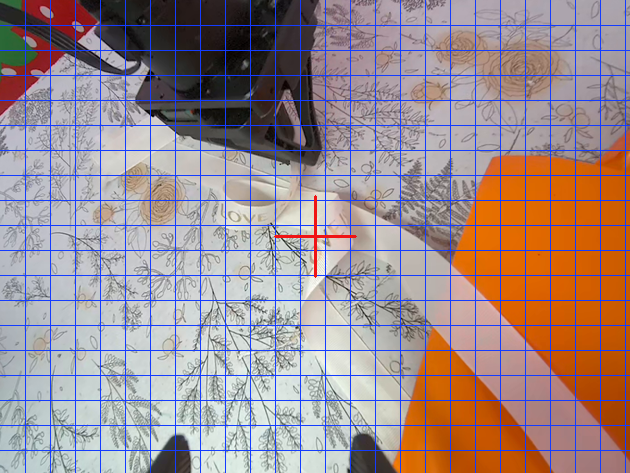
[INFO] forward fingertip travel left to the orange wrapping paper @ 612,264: 7.7 cm
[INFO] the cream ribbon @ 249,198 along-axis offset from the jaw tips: 19.8 cm
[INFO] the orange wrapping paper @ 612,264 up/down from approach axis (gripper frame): up by 0.7 cm
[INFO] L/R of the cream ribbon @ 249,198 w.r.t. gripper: left
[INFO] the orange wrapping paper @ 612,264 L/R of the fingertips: right
